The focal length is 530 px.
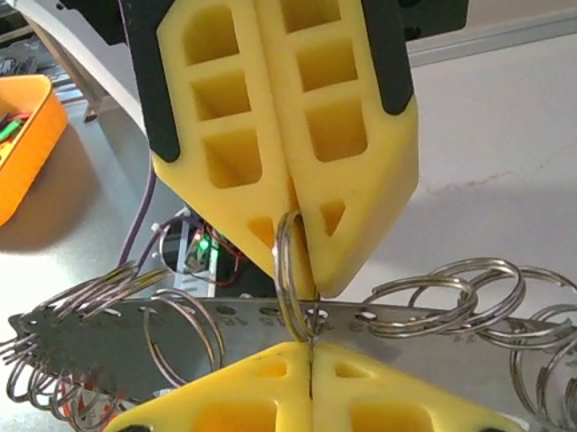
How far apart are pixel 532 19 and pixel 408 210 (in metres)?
0.386

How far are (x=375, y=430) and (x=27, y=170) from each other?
716 millimetres

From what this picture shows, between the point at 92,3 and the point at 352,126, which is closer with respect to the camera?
the point at 352,126

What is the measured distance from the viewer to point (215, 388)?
0.075 m

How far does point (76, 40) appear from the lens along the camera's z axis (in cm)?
39.4

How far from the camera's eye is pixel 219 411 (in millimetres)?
74

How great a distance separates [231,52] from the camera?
0.103 metres

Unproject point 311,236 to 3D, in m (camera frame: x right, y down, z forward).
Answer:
(0.004, 0.004, 0.094)

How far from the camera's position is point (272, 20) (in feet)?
0.305

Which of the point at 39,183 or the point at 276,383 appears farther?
the point at 39,183

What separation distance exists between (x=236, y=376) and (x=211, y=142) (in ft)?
0.137

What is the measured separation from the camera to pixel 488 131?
0.566m

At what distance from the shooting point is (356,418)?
7.2 cm

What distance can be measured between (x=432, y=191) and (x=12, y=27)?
0.859 meters

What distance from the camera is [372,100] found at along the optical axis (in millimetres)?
90

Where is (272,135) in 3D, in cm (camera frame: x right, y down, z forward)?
(-0.3, -1.5, 9.4)

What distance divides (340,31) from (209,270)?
47.8 cm

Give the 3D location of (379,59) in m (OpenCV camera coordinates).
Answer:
(0.016, -0.027, 0.090)

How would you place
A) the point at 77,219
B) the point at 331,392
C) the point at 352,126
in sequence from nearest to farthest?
the point at 331,392 → the point at 352,126 → the point at 77,219

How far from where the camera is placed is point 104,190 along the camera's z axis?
2.203 feet

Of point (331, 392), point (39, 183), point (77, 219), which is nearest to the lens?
point (331, 392)

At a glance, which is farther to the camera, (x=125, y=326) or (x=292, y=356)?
(x=125, y=326)

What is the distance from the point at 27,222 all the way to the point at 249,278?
331mm
